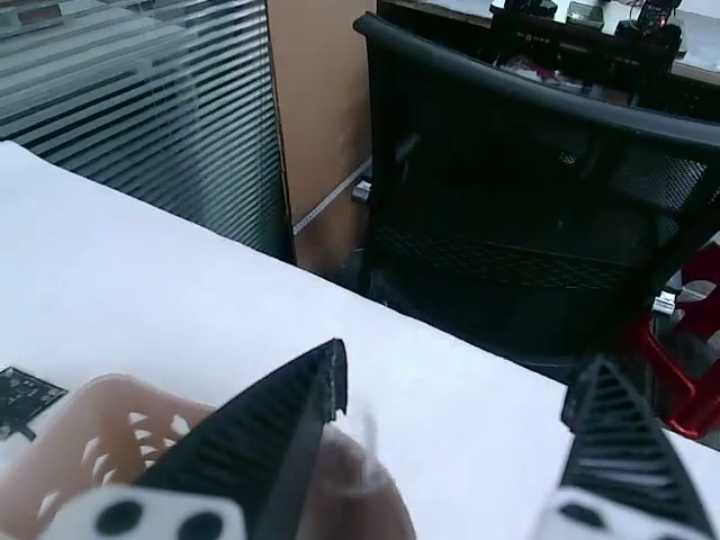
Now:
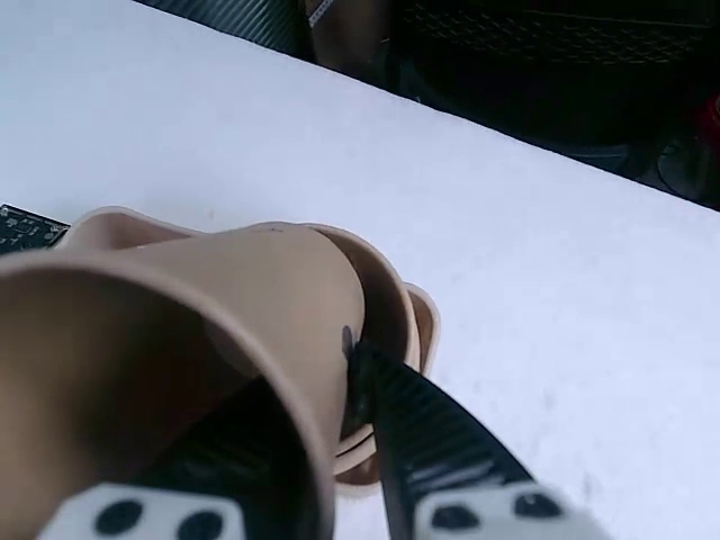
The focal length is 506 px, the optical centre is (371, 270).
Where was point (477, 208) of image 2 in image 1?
[436, 403]
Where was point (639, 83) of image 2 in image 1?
[576, 304]
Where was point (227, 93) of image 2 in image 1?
[219, 286]
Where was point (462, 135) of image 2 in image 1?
[423, 337]
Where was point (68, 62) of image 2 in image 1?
[79, 249]
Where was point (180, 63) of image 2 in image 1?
[181, 258]
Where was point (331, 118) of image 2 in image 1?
[308, 314]
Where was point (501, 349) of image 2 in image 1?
out of view
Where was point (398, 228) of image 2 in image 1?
[363, 418]
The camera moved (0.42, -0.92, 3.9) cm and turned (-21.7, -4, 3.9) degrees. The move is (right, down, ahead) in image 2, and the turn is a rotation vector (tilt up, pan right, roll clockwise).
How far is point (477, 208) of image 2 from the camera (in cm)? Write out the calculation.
In image 1: (436, 403)
Lens distortion: small
Without the rotation = (436, 403) rotated by (21.7, 4, -3.9) degrees = (473, 203)
Disparity in y = 203 − 208 = -5 px, too small to triangulate
Depth by eye ≈ 38.4 cm
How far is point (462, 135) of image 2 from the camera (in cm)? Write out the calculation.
In image 1: (423, 337)
Lens distortion: small
Without the rotation = (423, 337) rotated by (21.7, 4, -3.9) degrees = (459, 137)
Disparity in x = 459 − 462 = -3 px, too small to triangulate
Depth by eye ≈ 41.3 cm
